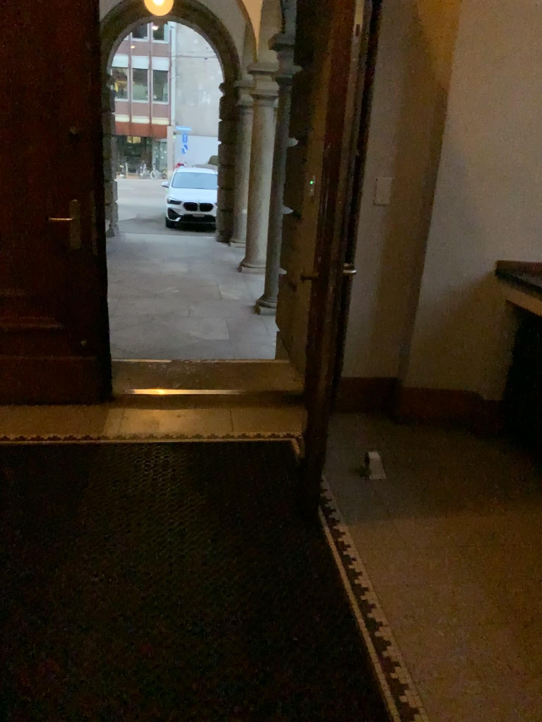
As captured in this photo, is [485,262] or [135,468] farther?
[485,262]

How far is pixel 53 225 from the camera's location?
120 inches

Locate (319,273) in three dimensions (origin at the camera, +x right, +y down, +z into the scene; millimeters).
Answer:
(184, -299, 2242)

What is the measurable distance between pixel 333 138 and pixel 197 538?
65.5 inches

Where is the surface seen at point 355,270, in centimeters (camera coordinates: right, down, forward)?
(47, -45, 329)

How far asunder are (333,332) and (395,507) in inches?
34.1

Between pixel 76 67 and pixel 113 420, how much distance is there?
5.80ft

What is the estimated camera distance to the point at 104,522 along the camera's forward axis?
7.77ft

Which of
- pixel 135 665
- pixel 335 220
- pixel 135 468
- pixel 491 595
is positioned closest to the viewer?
pixel 135 665

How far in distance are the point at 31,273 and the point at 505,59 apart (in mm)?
2595

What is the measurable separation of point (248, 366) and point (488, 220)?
174 cm

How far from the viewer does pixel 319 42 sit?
339cm

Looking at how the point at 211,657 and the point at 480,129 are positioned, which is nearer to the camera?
the point at 211,657

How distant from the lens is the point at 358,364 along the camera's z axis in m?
3.47

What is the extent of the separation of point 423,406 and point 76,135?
7.62 feet

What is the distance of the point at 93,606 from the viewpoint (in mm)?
1929

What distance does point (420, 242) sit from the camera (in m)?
3.26

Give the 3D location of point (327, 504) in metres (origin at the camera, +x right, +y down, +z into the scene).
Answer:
(0.24, 0.64, 2.51)

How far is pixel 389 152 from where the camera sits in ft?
10.1

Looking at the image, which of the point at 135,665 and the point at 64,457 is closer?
the point at 135,665

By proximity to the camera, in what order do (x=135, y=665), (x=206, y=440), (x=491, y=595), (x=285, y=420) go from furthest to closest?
(x=285, y=420) → (x=206, y=440) → (x=491, y=595) → (x=135, y=665)

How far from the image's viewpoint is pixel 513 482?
2.83 metres

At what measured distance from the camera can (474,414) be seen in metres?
3.33
